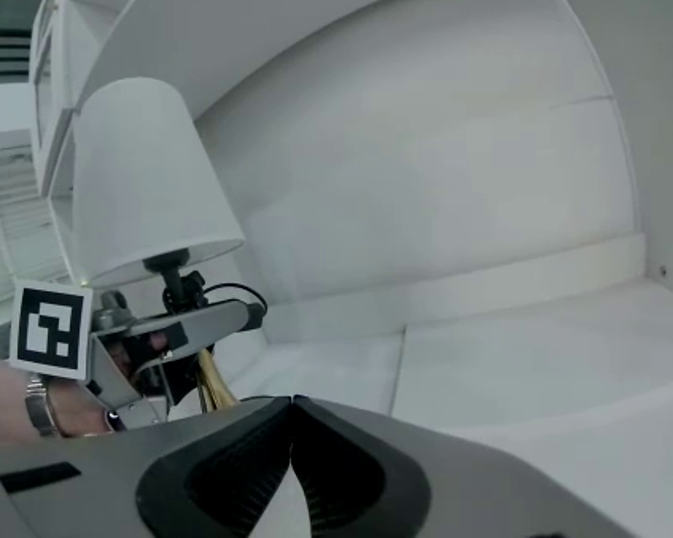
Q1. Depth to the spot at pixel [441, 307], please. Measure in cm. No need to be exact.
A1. 36 cm.

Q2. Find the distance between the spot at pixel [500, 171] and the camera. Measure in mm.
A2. 291 mm.

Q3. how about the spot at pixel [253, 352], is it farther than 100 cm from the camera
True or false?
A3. False.

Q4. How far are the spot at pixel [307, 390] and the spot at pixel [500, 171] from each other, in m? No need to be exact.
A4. 0.40 m.

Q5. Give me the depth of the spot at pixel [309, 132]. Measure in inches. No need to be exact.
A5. 14 in.

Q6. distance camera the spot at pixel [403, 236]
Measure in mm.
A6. 362 mm.

